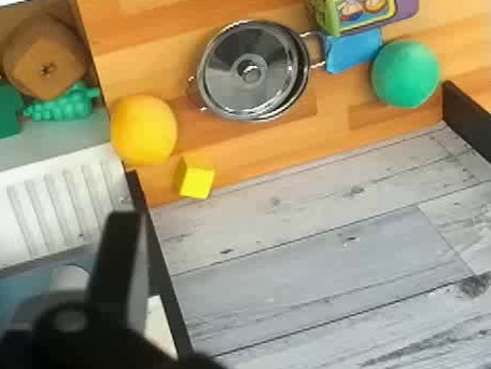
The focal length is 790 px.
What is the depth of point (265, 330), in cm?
63.4
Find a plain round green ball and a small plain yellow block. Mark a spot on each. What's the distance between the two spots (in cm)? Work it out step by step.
Plain round green ball: at (406, 76), depth ≈ 74.1 cm
Small plain yellow block: at (195, 178), depth ≈ 77.1 cm
Gap in the image plane ≈ 22.2 cm
Depth gap = 77.1 - 74.1 = 3.0 cm
Distance = sqrt(gap in the image plane^2 + depth gap^2) = sqrt(22.2^2 + 3.0^2) = 22.4 cm
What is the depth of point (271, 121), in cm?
77.6
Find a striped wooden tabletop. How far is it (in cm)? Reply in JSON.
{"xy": [153, 11], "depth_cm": 70.3}
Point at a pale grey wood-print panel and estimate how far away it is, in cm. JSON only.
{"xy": [368, 286], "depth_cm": 65.5}
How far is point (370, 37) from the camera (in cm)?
74.3
